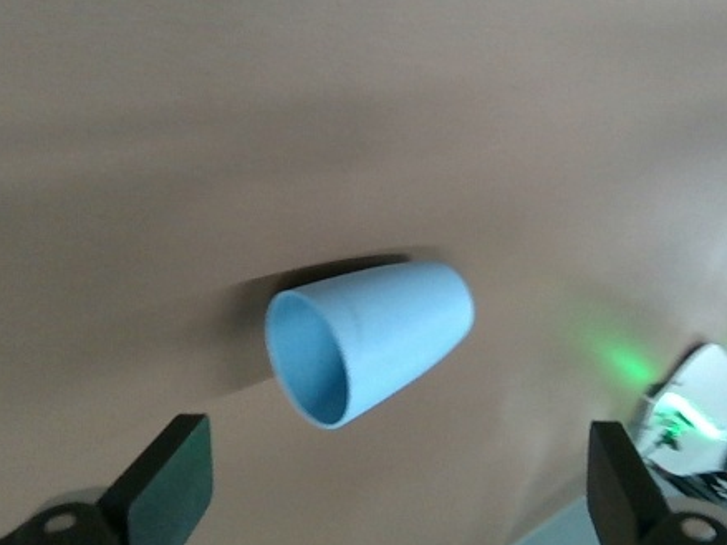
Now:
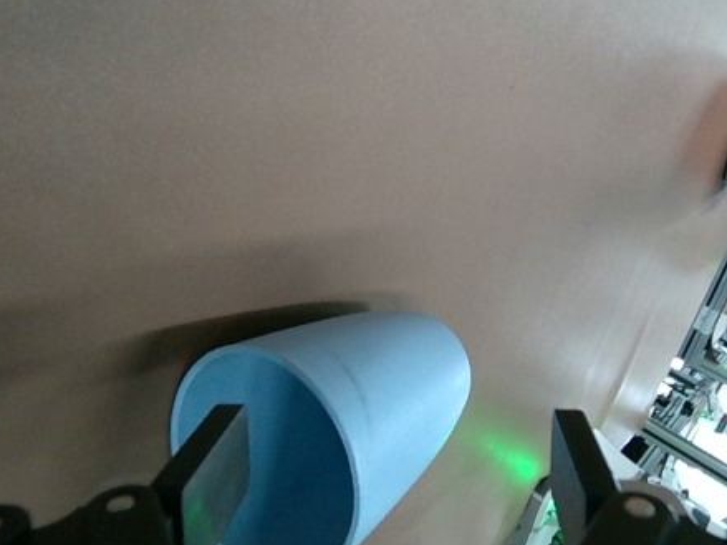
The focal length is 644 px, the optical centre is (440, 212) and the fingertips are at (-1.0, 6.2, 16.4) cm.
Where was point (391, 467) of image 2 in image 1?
[382, 368]
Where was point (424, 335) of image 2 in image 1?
[428, 282]
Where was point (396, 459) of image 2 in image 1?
[388, 364]
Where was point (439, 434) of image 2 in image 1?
[435, 351]
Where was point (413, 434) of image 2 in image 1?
[407, 347]
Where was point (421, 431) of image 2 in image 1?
[416, 345]
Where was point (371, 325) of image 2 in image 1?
[387, 276]
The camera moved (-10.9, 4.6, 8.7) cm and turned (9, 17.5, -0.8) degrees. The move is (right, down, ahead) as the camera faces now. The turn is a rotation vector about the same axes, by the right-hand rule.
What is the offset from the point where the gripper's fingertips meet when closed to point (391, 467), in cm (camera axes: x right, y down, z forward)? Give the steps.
Match in image 1: (382, 368)
Lens distortion: small
With the camera's turn undone = (382, 368) rotated by (-9, -17.5, 0.8) degrees = (158, 497)
Shift in x = 158 - 391 = -233 px
Pixels from centre = 158 - 440 = -282 px
Depth = (focal length * move right - pixels from centre * move ahead) / shift = (644 * (-10.9) - (-282) * 8.7) / (-233) = (-7019.6 - (-2453.4)) / (-233) = -4566.2 / (-233) = 19.6 cm
Right of the camera = (x - centre x) * depth / focal length = (391 - 440) * 19.6 / 644 = -1.5 cm
Down from the camera = (y - centre y) * depth / focal length = (467 - 212) * 19.6 / 644 = 7.8 cm
From the fingertips = (right, down, depth) - fingertips = (-1.5, 7.8, 19.6) - (-1.0, 6.2, 16.4) = (-0.5, 1.6, 3.2) cm
Between the fingers? no
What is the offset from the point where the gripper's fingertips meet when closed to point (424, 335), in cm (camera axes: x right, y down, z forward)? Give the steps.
Match in image 1: (428, 282)
Lens distortion: small
With the camera's turn undone = (428, 282) rotated by (-9, -17.5, 0.8) degrees = (218, 393)
Shift in x = 218 - 424 = -206 px
Pixels from centre = 218 - 440 = -222 px
Depth = (focal length * move right - pixels from centre * move ahead) / shift = (644 * (-10.9) - (-222) * 8.7) / (-206) = (-7019.6 - (-1931.4)) / (-206) = -5088.2 / (-206) = 24.7 cm
Right of the camera = (x - centre x) * depth / focal length = (424 - 440) * 24.7 / 644 = -0.6 cm
Down from the camera = (y - centre y) * depth / focal length = (335 - 212) * 24.7 / 644 = 4.7 cm
From the fingertips = (right, down, depth) - fingertips = (-0.6, 4.7, 24.7) - (-1.0, 6.2, 16.4) = (0.4, -1.5, 8.3) cm
Between the fingers? no
